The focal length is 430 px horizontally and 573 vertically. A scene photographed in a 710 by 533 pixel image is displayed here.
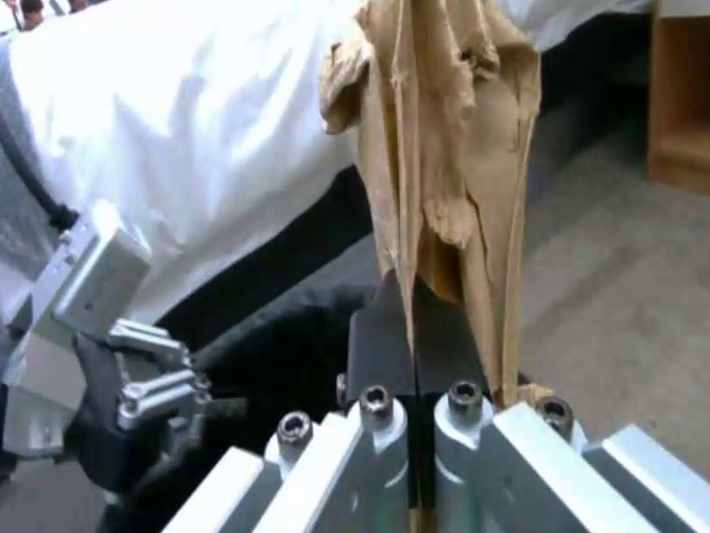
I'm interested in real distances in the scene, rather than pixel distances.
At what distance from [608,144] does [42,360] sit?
4.037ft

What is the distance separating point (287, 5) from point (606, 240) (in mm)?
701

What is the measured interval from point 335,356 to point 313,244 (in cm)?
40.4

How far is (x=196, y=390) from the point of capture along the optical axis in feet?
0.84

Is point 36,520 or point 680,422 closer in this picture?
point 680,422

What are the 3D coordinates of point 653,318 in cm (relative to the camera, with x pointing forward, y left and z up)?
(67.5, -48.8, -6.4)

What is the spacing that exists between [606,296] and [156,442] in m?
0.75

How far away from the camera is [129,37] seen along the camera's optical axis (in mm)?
478

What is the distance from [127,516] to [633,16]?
1093 millimetres

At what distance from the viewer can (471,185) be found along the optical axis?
0.13m

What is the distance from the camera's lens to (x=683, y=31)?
829 mm

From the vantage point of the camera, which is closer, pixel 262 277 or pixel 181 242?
pixel 181 242

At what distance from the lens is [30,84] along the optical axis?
449 millimetres

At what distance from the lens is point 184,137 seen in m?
0.51

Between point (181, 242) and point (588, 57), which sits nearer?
point (181, 242)

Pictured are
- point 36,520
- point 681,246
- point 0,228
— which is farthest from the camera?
point 681,246

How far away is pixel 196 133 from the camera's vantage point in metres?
0.51

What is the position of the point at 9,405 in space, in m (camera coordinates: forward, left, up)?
(0.194, 0.153, -0.046)

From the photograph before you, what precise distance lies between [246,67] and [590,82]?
29.38 inches

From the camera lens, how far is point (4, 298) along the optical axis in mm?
466

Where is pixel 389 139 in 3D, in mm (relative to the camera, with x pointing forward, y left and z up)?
(124, -10, 28)

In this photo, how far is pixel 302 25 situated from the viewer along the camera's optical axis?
1.790 feet

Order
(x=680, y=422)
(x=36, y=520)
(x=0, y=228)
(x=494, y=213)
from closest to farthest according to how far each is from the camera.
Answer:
(x=494, y=213) → (x=0, y=228) → (x=680, y=422) → (x=36, y=520)
